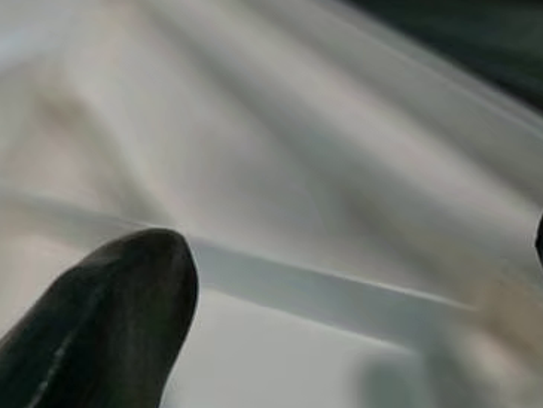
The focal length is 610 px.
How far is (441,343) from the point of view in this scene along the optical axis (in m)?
0.178

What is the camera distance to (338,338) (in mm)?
182

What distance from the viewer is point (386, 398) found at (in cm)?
17.2

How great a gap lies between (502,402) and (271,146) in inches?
4.66

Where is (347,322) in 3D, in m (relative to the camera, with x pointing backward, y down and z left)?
(-0.184, 0.036, -0.023)

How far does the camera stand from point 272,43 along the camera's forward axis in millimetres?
266

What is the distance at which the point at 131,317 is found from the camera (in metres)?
0.080

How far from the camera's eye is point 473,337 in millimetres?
178

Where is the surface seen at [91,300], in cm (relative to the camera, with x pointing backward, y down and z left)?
(-7.4, 1.1, 2.1)

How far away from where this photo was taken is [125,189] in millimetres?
235

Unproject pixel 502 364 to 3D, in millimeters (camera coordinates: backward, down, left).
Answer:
(-172, 46, -67)

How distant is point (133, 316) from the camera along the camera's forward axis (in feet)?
0.263

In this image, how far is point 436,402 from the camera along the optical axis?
0.557 ft
